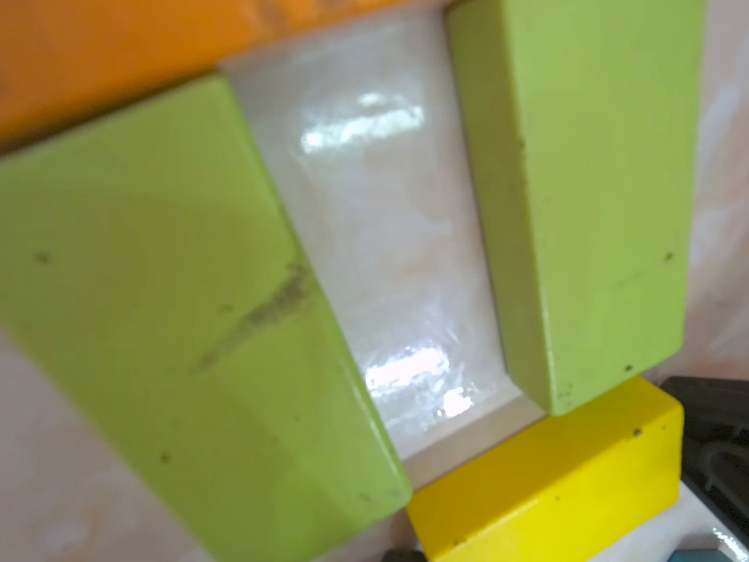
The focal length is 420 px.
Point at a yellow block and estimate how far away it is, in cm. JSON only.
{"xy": [529, 509], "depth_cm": 8.0}
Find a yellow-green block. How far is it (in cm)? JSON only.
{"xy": [274, 475], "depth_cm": 5.6}
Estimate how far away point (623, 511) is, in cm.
9.0
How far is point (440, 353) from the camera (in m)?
0.076
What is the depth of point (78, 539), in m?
0.066
